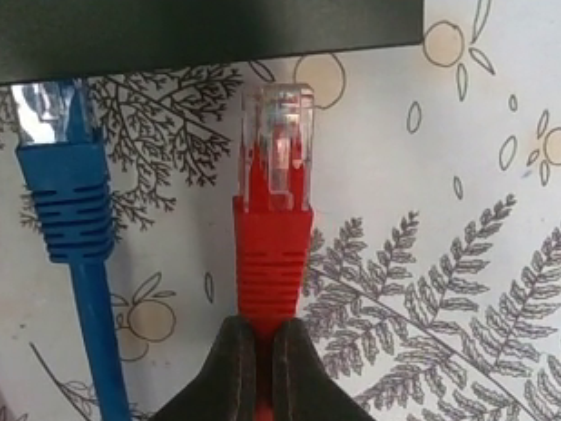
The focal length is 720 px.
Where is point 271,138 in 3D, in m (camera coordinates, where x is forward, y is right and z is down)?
(0.123, -0.002, -0.012)

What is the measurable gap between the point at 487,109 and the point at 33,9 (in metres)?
0.086

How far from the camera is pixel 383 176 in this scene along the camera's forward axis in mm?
143

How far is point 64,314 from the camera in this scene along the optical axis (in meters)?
0.144

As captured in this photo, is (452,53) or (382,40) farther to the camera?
(452,53)

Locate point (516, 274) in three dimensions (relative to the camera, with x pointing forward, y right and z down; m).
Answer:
(0.156, 0.052, 0.014)

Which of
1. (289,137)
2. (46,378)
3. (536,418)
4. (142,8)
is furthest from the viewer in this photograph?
(536,418)

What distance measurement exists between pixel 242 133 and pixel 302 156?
0.037 ft

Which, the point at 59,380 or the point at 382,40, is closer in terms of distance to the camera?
the point at 382,40

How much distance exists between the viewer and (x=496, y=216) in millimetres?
150

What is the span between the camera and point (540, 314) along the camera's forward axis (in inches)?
6.35

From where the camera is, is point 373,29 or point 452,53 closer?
point 373,29

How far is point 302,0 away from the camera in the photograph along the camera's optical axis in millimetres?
103

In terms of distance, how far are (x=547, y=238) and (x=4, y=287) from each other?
113 mm

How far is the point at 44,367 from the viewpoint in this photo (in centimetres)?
14.8

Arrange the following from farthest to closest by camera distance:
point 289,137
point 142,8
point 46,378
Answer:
point 46,378
point 289,137
point 142,8

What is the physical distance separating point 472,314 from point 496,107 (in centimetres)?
4.7

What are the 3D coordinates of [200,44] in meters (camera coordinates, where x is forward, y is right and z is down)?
(0.103, -0.011, -0.024)

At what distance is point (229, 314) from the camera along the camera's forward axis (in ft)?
0.490

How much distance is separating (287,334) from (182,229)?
0.031m

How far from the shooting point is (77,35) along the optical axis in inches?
3.95

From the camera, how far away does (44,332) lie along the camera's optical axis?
14.5cm

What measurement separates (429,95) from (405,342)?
0.056 meters
